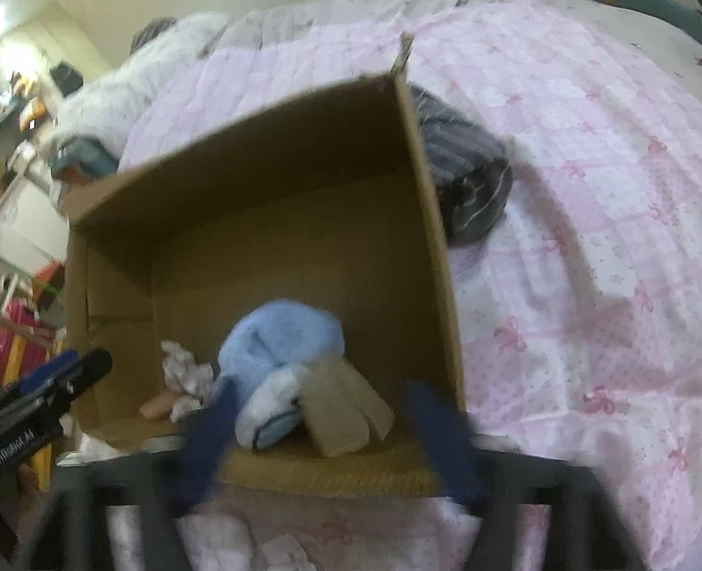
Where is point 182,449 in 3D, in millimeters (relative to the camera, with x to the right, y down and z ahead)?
(-46, 45, 69)

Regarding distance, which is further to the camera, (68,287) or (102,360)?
(68,287)

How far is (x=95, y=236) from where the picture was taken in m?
0.216

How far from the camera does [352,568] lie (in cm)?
14.4

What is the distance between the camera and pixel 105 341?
0.710 ft

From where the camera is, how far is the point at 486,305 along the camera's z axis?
0.209 meters

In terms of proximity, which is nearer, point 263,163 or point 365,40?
point 263,163

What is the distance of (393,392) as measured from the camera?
19.9 cm

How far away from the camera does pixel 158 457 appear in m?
0.064

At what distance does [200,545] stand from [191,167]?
277 mm

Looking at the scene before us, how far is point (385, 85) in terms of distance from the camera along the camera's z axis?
0.411 feet

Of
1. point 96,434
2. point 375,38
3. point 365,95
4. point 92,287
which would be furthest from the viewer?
point 375,38

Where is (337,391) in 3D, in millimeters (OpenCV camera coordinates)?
(-7, 57, 165)

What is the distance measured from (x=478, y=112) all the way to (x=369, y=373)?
1.003 ft

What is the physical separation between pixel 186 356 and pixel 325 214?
16.1 centimetres

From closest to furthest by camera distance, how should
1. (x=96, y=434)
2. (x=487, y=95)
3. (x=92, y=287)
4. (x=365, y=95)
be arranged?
(x=365, y=95), (x=96, y=434), (x=92, y=287), (x=487, y=95)

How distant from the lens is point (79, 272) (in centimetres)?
19.9

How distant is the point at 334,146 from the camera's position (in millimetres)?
177

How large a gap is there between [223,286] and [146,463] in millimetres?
206

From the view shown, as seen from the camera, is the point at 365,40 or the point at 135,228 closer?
the point at 135,228

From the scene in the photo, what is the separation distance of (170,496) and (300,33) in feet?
3.184

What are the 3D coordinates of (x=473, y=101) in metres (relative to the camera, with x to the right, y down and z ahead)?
(0.151, -0.223, 0.316)

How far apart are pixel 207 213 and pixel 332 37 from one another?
0.589 metres
